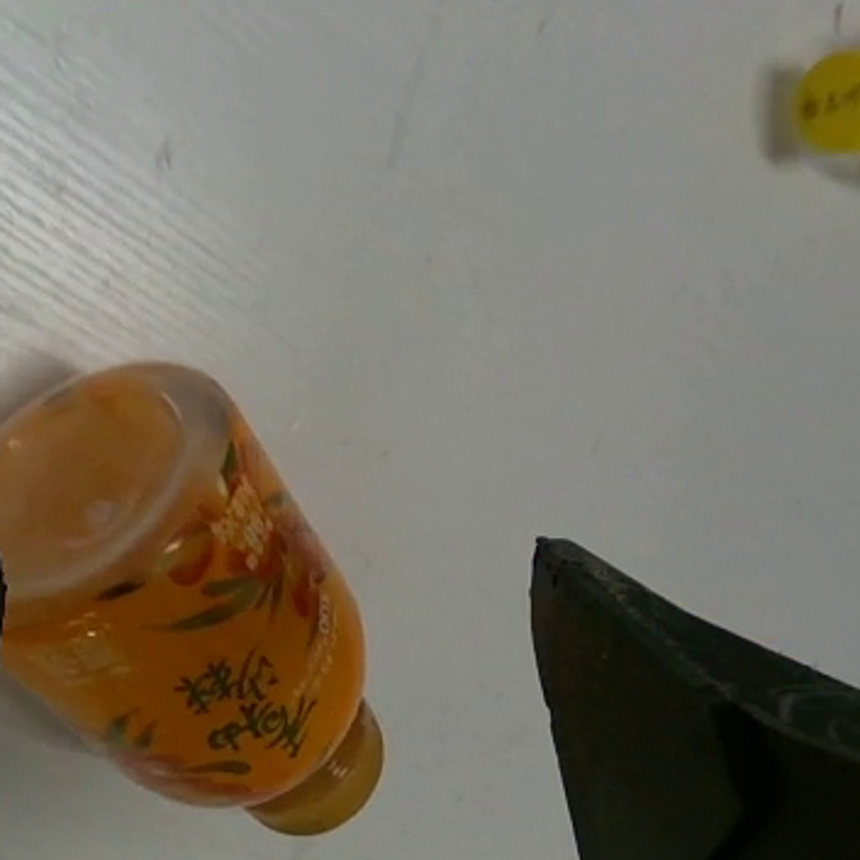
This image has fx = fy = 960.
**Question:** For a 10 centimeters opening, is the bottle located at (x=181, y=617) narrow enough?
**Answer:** Yes.

